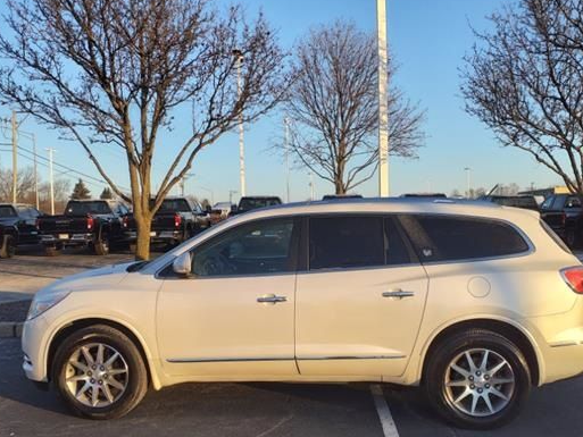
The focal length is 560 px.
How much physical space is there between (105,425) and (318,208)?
246 centimetres

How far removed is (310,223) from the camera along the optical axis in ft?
15.1

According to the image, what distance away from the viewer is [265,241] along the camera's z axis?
485 centimetres

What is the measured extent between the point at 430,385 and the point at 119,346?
2467 millimetres

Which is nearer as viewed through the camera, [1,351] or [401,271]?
[401,271]

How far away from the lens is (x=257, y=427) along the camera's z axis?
14.3 ft

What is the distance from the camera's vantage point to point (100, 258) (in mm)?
17568

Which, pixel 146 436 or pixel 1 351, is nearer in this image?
pixel 146 436

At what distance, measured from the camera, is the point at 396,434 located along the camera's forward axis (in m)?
4.16

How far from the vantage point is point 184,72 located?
8392 millimetres

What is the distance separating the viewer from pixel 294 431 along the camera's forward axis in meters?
4.25

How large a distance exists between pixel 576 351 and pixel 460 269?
3.51 feet

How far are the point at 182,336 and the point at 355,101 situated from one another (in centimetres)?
1598

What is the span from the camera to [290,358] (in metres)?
4.32

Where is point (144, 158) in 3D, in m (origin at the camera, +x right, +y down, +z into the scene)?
(-2.28, -0.94, 8.78)

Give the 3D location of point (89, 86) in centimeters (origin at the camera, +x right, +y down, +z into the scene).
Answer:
(-304, -198, 852)

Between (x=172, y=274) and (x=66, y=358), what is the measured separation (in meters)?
1.10

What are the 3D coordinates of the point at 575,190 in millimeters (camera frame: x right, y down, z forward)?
(4194, -417, 8296)

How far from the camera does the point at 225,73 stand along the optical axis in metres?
8.90

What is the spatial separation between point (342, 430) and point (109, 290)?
216 centimetres
